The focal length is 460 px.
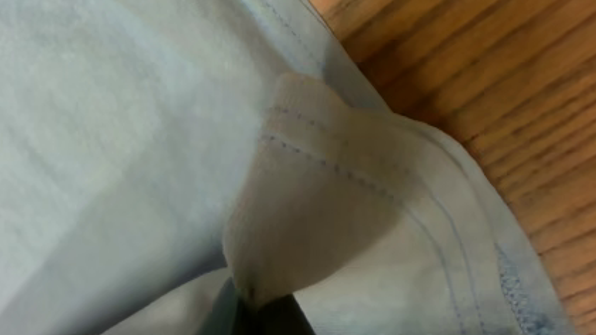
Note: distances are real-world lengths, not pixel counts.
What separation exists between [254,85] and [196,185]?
4.4 centimetres

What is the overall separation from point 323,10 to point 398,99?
0.04m

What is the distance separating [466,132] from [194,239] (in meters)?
0.10

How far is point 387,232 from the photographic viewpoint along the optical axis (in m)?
0.16

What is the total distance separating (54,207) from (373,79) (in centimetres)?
13.4

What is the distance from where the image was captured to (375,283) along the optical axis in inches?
6.29

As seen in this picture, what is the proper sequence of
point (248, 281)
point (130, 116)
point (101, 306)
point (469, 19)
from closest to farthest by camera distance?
point (248, 281)
point (469, 19)
point (130, 116)
point (101, 306)

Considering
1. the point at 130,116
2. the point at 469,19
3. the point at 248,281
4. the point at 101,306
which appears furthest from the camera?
the point at 101,306

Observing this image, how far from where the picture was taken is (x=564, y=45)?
142 millimetres

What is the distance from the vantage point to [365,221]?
154 millimetres

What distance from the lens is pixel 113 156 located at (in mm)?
169

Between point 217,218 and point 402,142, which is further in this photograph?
point 217,218

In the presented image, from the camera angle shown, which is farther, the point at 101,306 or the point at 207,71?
the point at 101,306

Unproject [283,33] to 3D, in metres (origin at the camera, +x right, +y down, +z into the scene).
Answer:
(-0.005, -0.044, 0.149)

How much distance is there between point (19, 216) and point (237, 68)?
0.374 ft

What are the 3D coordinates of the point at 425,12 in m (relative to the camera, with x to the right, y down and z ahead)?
(0.039, -0.048, 0.143)

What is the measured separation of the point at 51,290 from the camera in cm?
19.3

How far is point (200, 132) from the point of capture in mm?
163

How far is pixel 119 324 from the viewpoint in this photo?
0.628 ft

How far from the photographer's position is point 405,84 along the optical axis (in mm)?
150

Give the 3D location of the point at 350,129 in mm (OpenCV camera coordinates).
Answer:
(17, -13, 151)

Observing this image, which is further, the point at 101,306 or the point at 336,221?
the point at 101,306

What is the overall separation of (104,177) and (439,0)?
13.4cm
